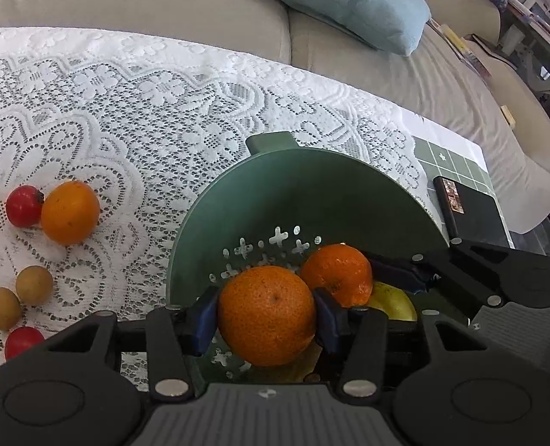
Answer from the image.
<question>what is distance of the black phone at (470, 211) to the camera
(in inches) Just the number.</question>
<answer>14.8</answer>
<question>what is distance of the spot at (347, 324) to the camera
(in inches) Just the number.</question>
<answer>4.1</answer>
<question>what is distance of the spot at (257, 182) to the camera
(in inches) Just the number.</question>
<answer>7.8</answer>
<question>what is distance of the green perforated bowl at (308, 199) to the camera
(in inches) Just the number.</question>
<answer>9.3</answer>
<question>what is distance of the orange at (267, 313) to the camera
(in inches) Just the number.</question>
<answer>4.8</answer>
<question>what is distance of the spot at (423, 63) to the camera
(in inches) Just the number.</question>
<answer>23.1</answer>
